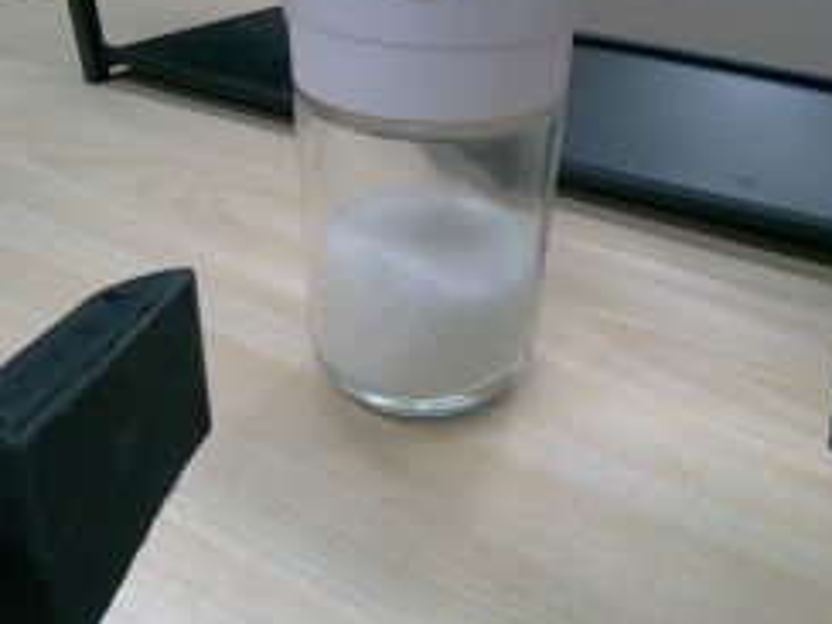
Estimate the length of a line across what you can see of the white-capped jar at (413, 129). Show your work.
True size ≈ 5.4 cm
Edge pixels: (298, 129), (557, 129)
Apparent size = 557 − 298 = 259 px
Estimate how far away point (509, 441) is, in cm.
18.3
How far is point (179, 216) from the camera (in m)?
0.27
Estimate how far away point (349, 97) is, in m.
0.14
